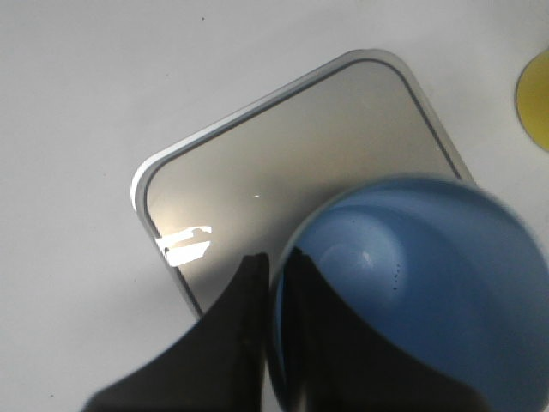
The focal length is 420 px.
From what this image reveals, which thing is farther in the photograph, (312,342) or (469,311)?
(469,311)

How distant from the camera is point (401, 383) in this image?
6.1 cm

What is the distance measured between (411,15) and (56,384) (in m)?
0.27

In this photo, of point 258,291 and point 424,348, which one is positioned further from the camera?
point 424,348

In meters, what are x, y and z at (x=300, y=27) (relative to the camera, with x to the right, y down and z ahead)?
(0.014, -0.088, 0.232)

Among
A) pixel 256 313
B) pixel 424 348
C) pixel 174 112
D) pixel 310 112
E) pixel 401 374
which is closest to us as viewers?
pixel 401 374

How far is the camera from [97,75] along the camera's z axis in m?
0.22

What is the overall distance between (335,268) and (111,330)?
11.7cm

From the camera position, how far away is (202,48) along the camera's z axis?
225 mm

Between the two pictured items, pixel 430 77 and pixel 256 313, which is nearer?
pixel 256 313

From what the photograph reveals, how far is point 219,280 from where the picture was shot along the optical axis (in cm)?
18.1

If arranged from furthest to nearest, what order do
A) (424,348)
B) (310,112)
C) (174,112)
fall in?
1. (174,112)
2. (310,112)
3. (424,348)

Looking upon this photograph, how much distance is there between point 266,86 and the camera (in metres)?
0.23

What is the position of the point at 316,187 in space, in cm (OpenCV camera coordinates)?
(1.8, 0.0, 18.8)

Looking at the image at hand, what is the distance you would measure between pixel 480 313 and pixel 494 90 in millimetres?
144

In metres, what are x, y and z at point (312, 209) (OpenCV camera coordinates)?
(0.017, 0.010, 0.187)

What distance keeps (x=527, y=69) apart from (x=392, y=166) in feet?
0.37

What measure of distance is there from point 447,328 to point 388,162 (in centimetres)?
7.4

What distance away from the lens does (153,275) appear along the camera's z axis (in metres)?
0.21

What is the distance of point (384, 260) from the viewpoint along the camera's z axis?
0.18 m

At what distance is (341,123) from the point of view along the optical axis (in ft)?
0.63

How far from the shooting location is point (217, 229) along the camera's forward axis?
0.598 feet

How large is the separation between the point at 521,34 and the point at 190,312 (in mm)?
242
